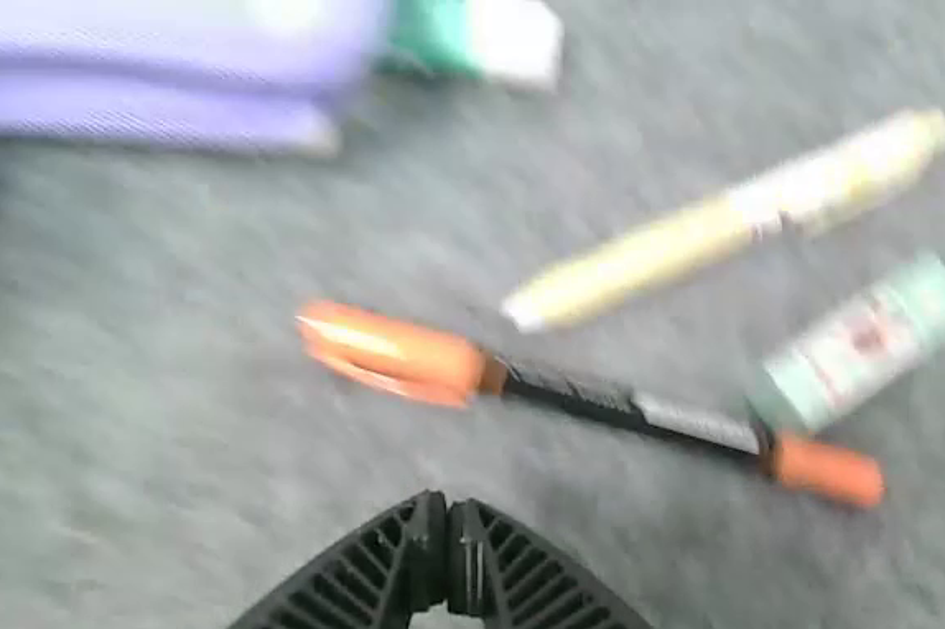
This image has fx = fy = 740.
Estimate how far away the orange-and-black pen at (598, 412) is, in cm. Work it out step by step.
True size ≈ 14.4 cm
Edges: (301, 330), (880, 491)
Size in the image = √((880 - 301)² + (491 - 330)²) = 601 px
Depth = focal length × true size / size in the image = 740 × 14.4 / 601 = 17.7 cm
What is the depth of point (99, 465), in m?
0.173
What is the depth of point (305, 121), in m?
0.200
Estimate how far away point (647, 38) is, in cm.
23.1
